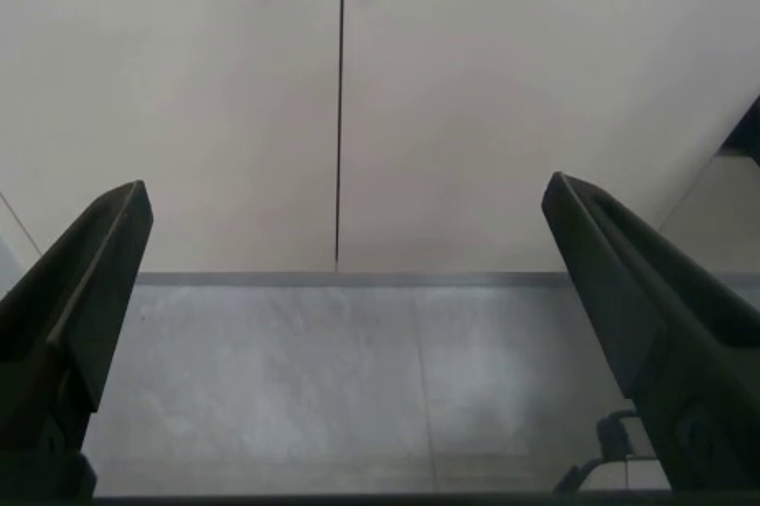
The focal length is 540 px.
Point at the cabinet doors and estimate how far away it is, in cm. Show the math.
Position in the image: (445, 81)
Opposite edges: (343, 93), (759, 93)
Size in pixels = 759 − 343 = 416 px
Physical size ≈ 39.1 cm
Distance from the camera = focal length × physical size ÷ size in pixels = 540 × 39.1 ÷ 416 = 50.8 cm
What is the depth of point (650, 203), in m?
0.61
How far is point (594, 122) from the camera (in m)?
0.52
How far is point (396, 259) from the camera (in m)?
0.68
